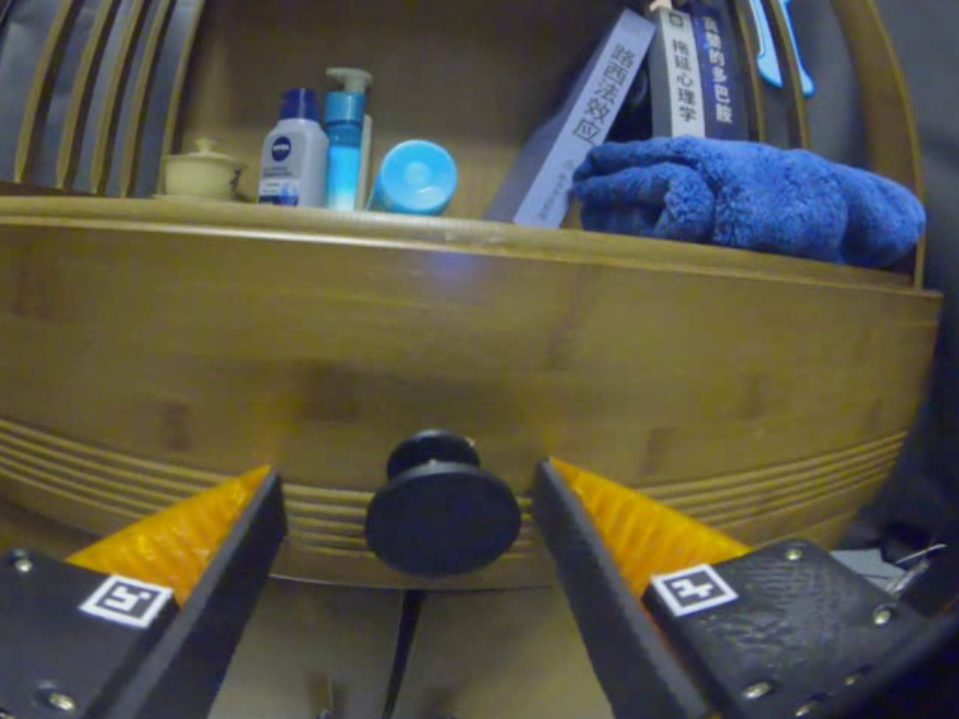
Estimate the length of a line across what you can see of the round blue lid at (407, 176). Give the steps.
True span ≈ 3.0 cm
Endpoints: (377, 173), (455, 181)
Apparent span = √((455 - 377)² + (181 - 173)²) = 78 px
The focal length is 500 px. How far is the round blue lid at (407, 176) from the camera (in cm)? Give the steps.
Distance from the camera = focal length · true span / apparent span = 500 · 3.0 / 78 = 19.2 cm
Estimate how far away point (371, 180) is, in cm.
46.9
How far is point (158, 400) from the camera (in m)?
0.133
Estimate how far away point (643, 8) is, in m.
0.472
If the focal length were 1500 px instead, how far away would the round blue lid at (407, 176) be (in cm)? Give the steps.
Distance from the camera = focal length · true span / apparent span = 1500 · 3.0 / 78 = 57.7 cm
